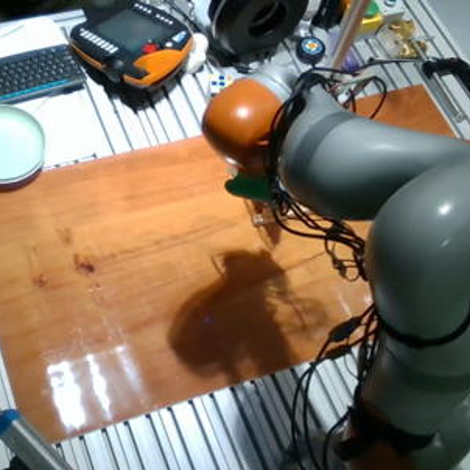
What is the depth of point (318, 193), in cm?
87.5
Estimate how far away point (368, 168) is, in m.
0.84
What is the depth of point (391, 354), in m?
0.87
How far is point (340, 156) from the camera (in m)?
0.85
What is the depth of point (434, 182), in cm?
73.6
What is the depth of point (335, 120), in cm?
88.2
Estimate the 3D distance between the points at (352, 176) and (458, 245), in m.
0.18
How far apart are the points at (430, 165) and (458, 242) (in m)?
0.14
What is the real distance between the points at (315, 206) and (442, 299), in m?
0.22
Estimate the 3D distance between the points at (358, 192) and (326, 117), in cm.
11.3
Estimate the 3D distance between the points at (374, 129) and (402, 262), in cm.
21.4
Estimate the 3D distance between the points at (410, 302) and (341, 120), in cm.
26.2
